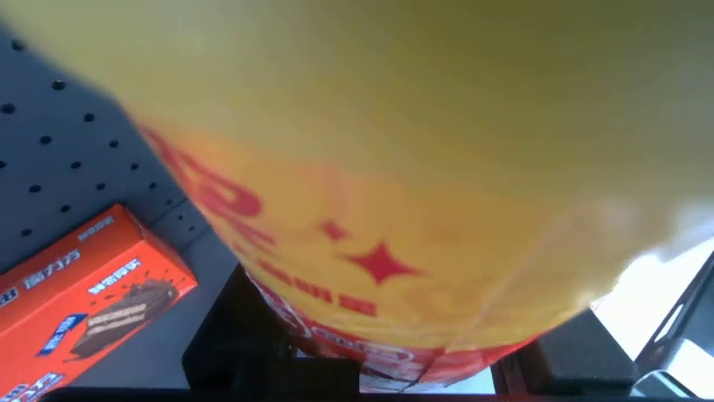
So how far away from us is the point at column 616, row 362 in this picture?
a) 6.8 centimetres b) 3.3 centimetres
a)
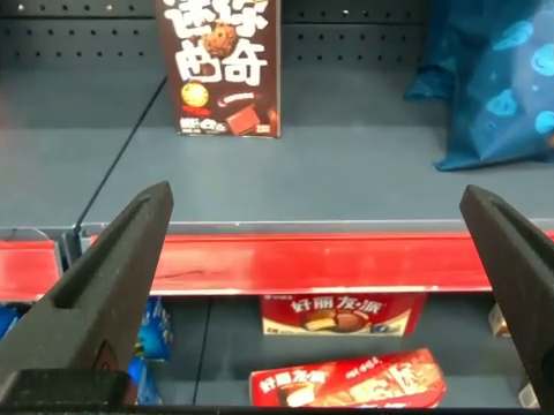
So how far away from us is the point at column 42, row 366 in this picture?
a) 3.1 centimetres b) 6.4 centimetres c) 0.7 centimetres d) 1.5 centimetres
b)
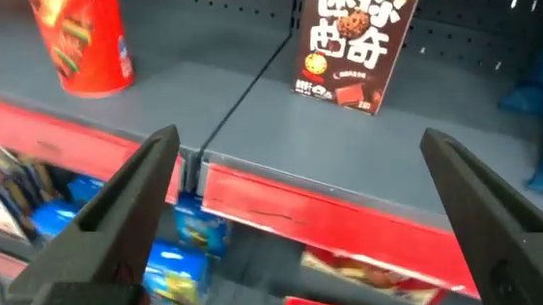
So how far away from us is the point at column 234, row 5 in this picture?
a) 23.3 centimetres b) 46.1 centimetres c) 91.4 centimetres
b)
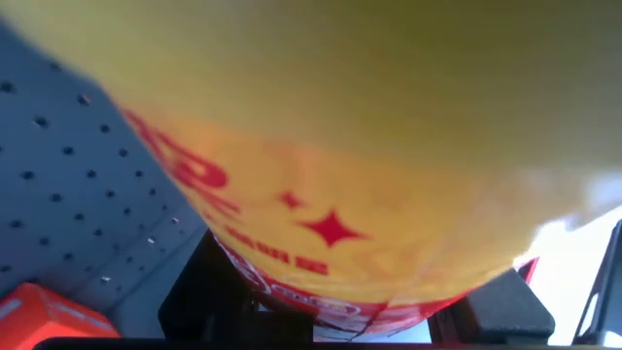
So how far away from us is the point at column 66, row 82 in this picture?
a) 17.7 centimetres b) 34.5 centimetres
a)
